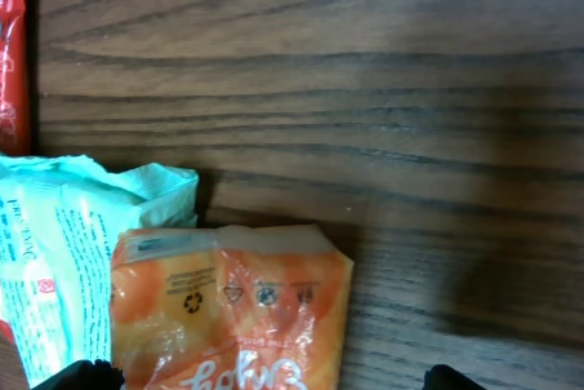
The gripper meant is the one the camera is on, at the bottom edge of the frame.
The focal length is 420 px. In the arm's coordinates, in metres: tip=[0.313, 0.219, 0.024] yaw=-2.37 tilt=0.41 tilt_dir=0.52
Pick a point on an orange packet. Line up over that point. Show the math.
Orange packet: pixel (232, 349)
Where the gripper would land: (269, 378)
Error right in the image ≈ -0.008 m
Error up in the image ≈ 0.006 m
Image right, in the arm's axes = (cos(yaw), sin(yaw)) = (cos(-2.37), sin(-2.37)) = (-0.717, -0.697)
Image up, in the arm's axes = (-sin(yaw), cos(yaw)) = (0.697, -0.717)
Move = error right × image right + error up × image up = -0.008 × (-0.717, -0.697) + 0.006 × (0.697, -0.717) = (0.010, 0.001) m
Target = tip + move = (0.313, 0.219) + (0.010, 0.001) = (0.323, 0.220) m
Distance to move = √(0.010² + 0.001²) = 0.010 m
Already lined up (within 0.02 m)? 0.010 < 0.02, so yes
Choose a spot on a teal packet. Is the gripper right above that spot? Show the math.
Teal packet: pixel (49, 246)
Where the gripper would land: (269, 378)
Error right in the image ≈ -0.072 m
Error up in the image ≈ 0.019 m
Image right, in the arm's axes = (cos(yaw), sin(yaw)) = (cos(-2.37), sin(-2.37)) = (-0.717, -0.697)
Image up, in the arm's axes = (-sin(yaw), cos(yaw)) = (0.697, -0.717)
Move = error right × image right + error up × image up = -0.072 × (-0.717, -0.697) + 0.019 × (0.697, -0.717) = (0.065, 0.037) m
Target = tip + move = (0.313, 0.219) + (0.065, 0.037) = (0.378, 0.256) m
Distance to move = √(0.065² + 0.037²) = 0.075 m
Lined up (within 0.02 m)? 0.075 ≥ 0.02, so no
